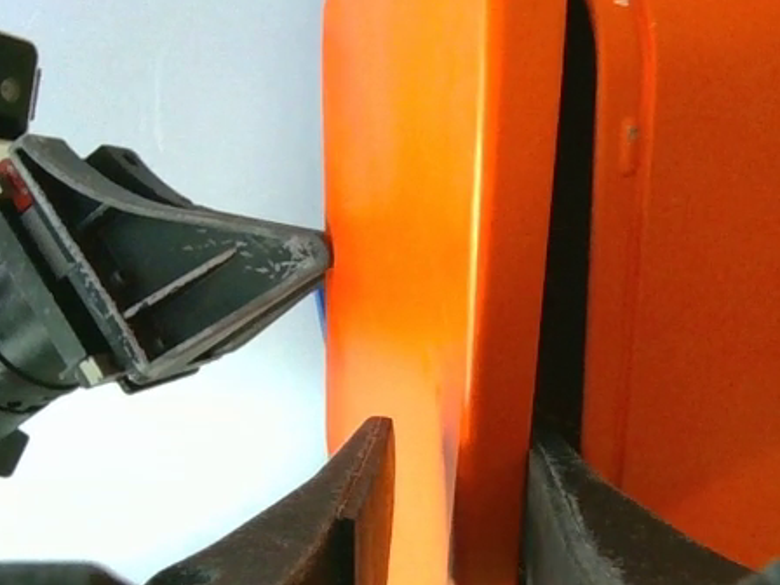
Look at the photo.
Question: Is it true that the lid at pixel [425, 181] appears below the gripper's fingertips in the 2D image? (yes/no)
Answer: No.

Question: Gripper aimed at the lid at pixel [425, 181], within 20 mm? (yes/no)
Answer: No.

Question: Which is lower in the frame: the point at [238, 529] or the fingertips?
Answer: The point at [238, 529].

